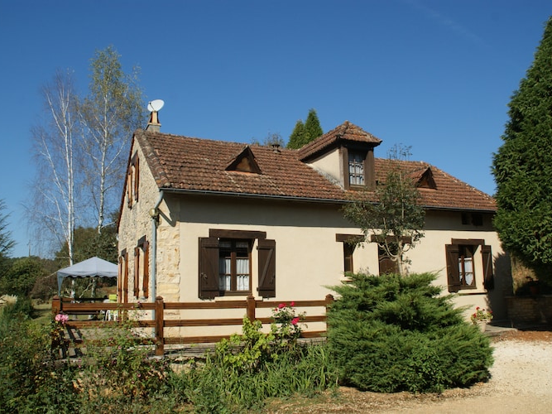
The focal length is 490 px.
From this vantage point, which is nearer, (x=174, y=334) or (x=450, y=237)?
(x=174, y=334)

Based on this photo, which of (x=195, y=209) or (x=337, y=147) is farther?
(x=337, y=147)

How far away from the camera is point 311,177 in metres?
14.7

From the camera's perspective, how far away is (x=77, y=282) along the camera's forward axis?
86.3ft

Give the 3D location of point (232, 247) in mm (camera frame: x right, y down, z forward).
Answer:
(-1107, 1032, 12345)

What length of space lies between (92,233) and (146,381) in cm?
3050

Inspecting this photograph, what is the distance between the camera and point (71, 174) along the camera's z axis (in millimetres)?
23348

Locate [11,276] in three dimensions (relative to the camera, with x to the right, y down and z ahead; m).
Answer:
(-13.88, 3.62, 25.59)

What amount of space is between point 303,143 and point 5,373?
21659mm

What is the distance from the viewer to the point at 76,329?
27.9 ft

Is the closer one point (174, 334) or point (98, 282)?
point (174, 334)

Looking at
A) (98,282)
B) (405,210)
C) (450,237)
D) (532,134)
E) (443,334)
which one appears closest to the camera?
(443,334)

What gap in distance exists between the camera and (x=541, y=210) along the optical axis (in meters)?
12.5

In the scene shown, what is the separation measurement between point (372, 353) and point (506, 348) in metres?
5.09

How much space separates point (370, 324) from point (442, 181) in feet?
33.1

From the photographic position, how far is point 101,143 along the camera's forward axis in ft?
77.7

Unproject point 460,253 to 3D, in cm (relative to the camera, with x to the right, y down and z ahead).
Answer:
(595, 151, 1583)

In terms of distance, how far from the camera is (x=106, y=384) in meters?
6.60

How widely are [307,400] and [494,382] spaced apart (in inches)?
137

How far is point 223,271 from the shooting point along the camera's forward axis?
12.2m

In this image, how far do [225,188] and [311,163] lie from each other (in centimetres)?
458

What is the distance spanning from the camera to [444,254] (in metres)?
15.1

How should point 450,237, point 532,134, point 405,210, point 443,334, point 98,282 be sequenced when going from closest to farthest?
point 443,334
point 405,210
point 532,134
point 450,237
point 98,282
